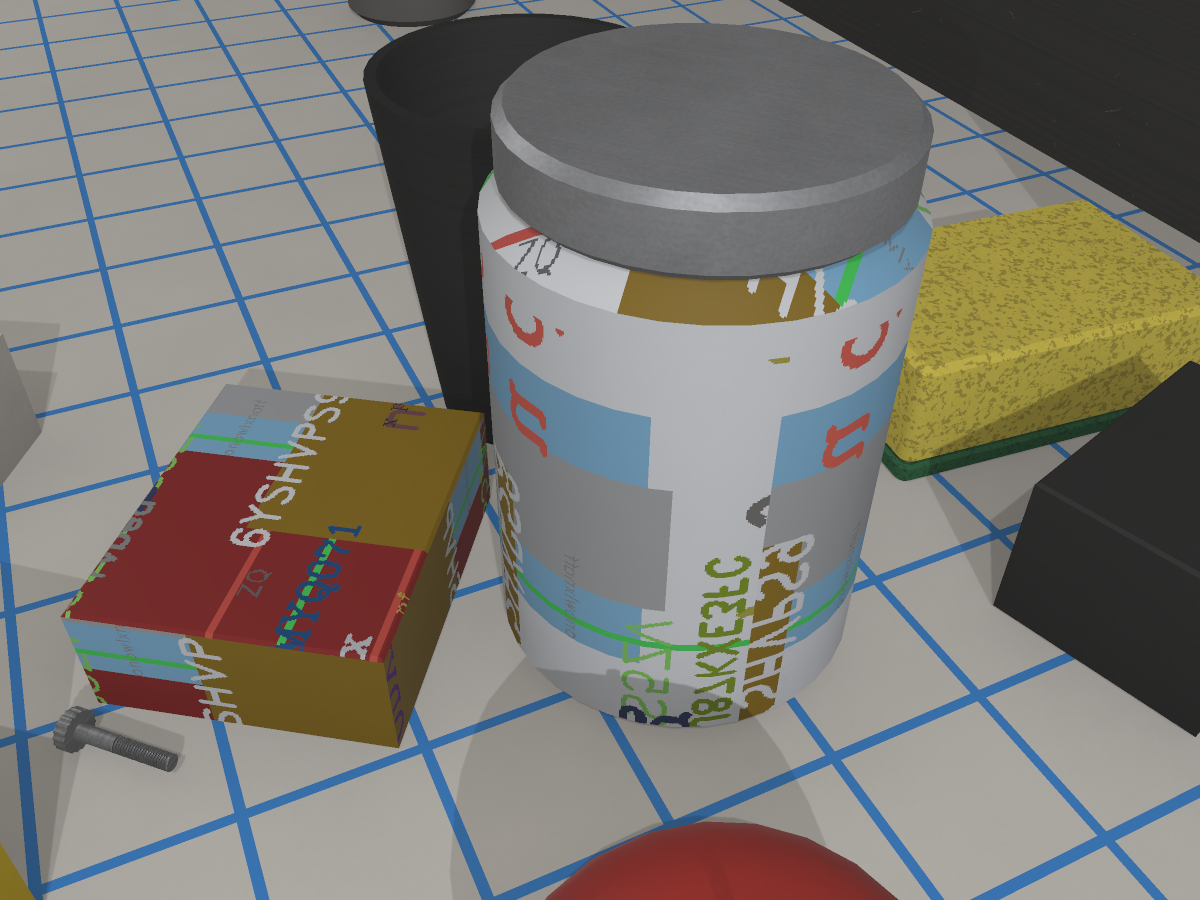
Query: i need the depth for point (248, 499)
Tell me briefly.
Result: Point (248, 499) has a depth from the camera of 26.2 centimeters.
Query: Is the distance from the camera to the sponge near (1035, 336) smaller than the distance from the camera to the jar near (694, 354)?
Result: No.
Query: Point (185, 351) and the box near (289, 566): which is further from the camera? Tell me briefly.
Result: Between point (185, 351) and the box near (289, 566), the one lying at greater depth is point (185, 351).
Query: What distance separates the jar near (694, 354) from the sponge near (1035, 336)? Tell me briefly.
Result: The sponge near (1035, 336) lies at a distance from the jar near (694, 354) of about 15.9 centimeters.
